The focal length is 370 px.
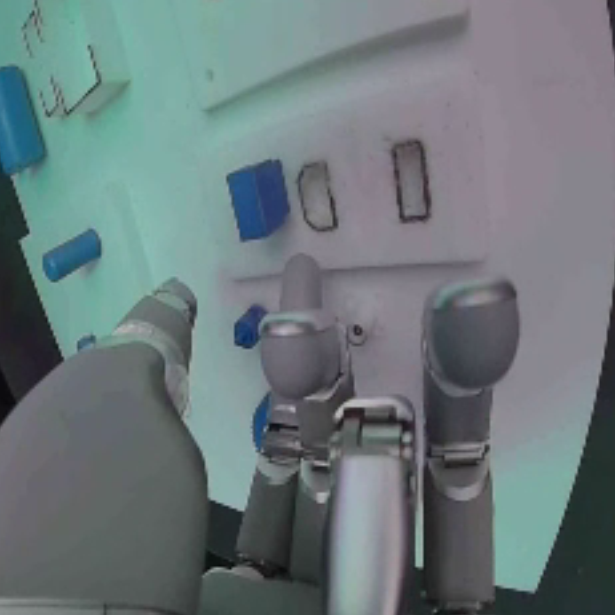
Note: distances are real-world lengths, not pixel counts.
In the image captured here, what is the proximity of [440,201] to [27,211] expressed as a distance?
0.306 metres

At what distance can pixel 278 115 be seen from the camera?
14.4cm

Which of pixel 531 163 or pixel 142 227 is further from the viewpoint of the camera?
pixel 142 227

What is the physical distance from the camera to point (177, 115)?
0.163m

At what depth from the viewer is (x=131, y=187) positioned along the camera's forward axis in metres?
0.191

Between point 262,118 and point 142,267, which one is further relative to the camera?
point 142,267

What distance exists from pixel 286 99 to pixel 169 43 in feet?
0.212

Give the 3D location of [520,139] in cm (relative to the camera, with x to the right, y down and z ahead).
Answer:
(7.4, -4.7, 11.3)

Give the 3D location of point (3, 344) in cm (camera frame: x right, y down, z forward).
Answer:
(-45.1, 3.2, 41.9)

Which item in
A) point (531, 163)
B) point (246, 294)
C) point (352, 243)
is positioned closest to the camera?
point (531, 163)

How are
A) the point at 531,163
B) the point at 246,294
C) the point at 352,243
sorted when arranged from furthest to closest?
1. the point at 246,294
2. the point at 352,243
3. the point at 531,163

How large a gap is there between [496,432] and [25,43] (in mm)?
317

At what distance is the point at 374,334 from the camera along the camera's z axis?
0.160 metres

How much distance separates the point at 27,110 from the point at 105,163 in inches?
3.09

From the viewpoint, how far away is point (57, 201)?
0.224m

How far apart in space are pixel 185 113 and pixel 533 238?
6.04 inches

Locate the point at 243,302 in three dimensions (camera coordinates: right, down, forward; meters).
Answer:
(-0.033, -0.003, 0.186)

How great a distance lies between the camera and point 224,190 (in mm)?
164

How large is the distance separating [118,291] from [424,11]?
205mm

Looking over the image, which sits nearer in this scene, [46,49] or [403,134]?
[403,134]

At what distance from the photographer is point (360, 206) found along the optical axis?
0.139 meters

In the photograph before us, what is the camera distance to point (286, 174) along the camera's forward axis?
0.147m

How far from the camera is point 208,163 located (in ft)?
0.535
